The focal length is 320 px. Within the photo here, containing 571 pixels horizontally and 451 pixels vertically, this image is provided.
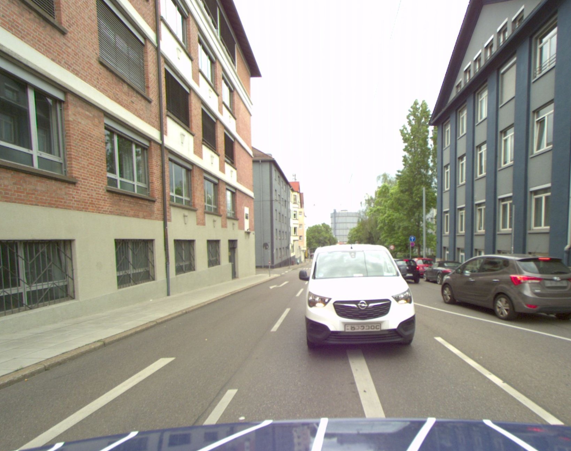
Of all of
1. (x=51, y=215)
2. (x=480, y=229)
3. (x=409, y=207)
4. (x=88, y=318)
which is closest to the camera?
(x=51, y=215)

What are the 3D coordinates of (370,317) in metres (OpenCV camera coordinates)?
(1.25, 1.33, 4.36)

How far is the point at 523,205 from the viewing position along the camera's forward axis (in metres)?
15.3

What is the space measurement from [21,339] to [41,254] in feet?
6.49

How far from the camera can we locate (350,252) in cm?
646

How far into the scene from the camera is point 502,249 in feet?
56.5

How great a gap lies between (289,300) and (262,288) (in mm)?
6163

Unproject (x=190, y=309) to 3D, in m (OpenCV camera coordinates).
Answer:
(-3.09, 2.83, 10.81)

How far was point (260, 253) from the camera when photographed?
1613 inches

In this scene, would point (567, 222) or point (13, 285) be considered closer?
point (13, 285)

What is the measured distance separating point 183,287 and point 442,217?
2241 centimetres

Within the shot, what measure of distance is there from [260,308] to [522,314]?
764 cm

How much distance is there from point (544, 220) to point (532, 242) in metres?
1.29

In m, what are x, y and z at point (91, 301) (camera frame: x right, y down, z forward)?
(-5.24, 2.16, 9.32)

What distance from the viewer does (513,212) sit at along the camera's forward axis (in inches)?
628

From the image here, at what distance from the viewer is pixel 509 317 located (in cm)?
647

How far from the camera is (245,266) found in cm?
2576

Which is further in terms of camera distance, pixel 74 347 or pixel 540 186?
pixel 540 186

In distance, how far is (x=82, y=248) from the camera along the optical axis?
919cm

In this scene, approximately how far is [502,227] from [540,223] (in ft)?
8.49

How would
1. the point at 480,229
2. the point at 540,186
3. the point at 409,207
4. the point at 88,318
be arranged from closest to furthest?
1. the point at 88,318
2. the point at 540,186
3. the point at 480,229
4. the point at 409,207

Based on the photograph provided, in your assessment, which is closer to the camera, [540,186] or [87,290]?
[87,290]

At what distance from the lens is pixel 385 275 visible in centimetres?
654
